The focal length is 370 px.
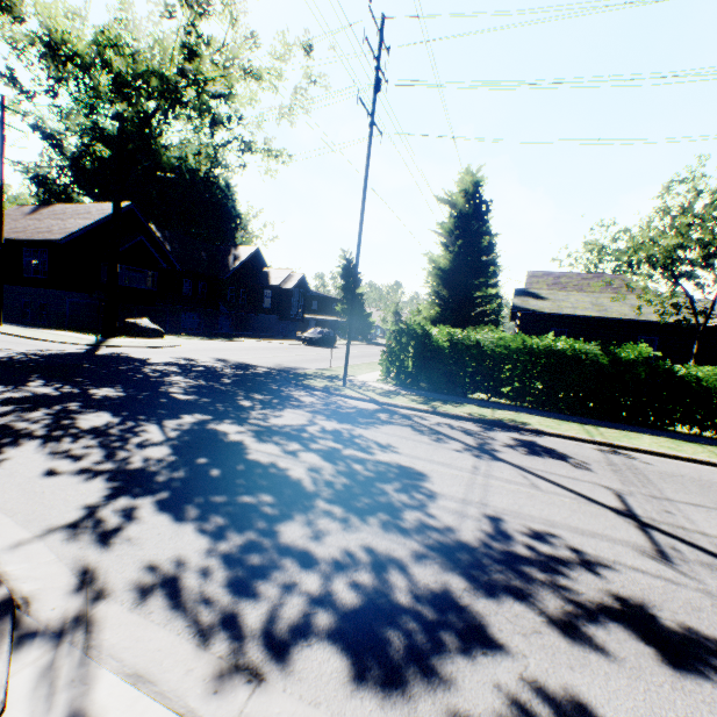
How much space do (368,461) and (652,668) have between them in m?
4.01

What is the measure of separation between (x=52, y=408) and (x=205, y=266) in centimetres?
3627

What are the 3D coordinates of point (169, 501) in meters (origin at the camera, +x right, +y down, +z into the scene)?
(-2.14, 1.62, 4.16)

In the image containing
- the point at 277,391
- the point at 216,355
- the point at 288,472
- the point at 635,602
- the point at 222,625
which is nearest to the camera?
the point at 222,625

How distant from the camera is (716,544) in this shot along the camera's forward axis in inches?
181

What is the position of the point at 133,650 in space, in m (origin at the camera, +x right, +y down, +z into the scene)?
(-1.43, 1.85, 2.31)

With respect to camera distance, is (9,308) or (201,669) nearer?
(201,669)

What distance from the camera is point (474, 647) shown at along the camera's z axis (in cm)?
262

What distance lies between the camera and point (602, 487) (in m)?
6.14

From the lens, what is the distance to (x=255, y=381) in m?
12.4

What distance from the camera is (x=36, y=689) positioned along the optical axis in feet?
6.60

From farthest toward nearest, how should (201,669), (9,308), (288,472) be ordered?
(9,308), (288,472), (201,669)

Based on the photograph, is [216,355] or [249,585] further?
[216,355]

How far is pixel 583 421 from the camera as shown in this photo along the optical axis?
37.2 feet

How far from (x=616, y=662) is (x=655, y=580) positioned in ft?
5.08

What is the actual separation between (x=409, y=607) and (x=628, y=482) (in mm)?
5599

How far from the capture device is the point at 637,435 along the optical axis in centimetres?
1013

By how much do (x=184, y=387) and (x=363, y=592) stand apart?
28.8 ft

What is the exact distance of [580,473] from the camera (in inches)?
265

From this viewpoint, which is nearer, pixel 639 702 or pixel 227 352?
pixel 639 702

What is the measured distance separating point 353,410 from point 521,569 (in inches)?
255

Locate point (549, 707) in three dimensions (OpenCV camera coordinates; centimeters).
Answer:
(116, 212, 224)

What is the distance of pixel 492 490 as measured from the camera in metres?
5.48
